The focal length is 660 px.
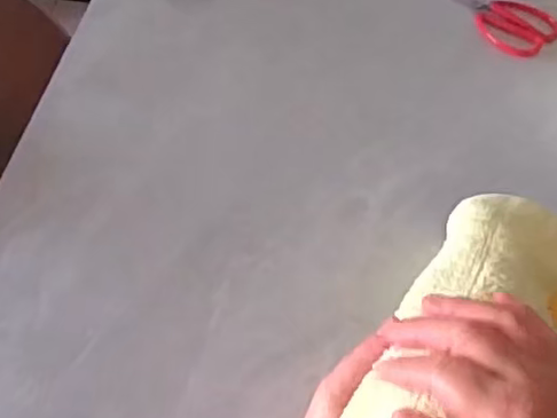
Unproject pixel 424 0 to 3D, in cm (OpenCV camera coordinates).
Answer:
(14.5, -20.9, 66.3)

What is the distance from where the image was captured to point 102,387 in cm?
44.0

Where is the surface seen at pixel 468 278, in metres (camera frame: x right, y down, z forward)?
(0.108, 0.039, 0.403)

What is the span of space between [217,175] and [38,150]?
0.495ft

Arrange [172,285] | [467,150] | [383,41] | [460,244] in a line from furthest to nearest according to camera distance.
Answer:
[383,41] > [467,150] > [172,285] > [460,244]

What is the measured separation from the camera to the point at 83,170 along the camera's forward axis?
1.721ft

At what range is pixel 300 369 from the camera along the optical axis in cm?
46.2

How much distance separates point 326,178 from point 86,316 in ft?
0.721

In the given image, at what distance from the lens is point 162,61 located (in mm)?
601

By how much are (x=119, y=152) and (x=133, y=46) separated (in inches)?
4.90

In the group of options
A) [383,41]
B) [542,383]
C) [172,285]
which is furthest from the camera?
[383,41]

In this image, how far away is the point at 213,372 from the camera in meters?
0.455

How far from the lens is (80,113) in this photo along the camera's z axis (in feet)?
1.813

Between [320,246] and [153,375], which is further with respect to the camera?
[320,246]

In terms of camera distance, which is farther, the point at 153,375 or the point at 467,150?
the point at 467,150

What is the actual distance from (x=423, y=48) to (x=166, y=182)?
0.279m

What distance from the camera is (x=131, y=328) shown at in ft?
1.526

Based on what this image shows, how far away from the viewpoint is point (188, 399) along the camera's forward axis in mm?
444

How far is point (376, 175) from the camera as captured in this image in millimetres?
553

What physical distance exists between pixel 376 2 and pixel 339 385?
0.414 metres

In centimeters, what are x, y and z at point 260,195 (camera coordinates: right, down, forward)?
(-1.5, -1.2, 53.9)

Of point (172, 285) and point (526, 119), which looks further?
point (526, 119)

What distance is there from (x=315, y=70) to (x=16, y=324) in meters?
0.342
